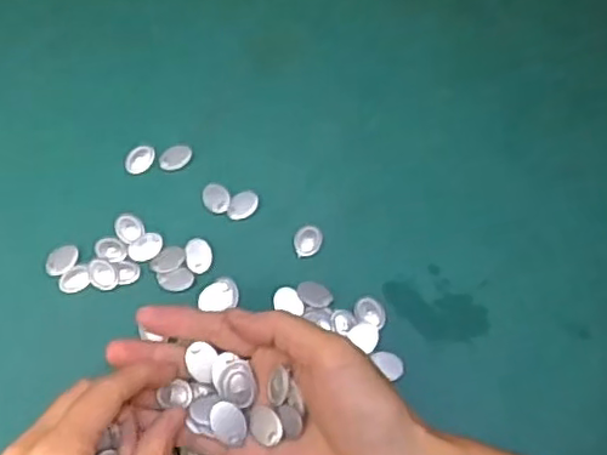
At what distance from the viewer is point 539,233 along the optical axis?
1.383 ft

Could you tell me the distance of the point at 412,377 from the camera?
38.9 cm

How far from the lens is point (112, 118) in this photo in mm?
443

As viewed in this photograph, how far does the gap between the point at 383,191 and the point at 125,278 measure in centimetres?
15.6

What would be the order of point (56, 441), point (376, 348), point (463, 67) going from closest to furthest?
point (56, 441)
point (376, 348)
point (463, 67)

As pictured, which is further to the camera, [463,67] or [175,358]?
[463,67]

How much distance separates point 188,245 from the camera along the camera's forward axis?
0.41 metres

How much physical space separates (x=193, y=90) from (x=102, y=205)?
9.2 cm

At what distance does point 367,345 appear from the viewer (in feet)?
1.26

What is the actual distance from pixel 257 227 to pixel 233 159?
1.81 inches

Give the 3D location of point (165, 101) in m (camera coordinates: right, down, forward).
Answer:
(-0.085, -0.078, 0.448)

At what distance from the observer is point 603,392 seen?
1.290ft

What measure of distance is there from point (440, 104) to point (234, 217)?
14.7 cm

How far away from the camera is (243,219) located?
0.42 meters

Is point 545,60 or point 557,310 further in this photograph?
point 545,60

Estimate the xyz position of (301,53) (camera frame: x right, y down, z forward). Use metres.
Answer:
(-0.001, -0.111, 0.469)

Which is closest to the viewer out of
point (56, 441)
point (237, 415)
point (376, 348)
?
point (56, 441)

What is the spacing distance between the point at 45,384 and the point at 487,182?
27.0 cm

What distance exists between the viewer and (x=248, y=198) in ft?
1.38

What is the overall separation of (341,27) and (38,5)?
0.20 meters

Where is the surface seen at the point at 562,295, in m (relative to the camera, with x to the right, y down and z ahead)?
(0.140, 0.037, 0.404)

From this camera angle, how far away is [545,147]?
452 mm

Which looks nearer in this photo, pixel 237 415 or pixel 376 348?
pixel 237 415
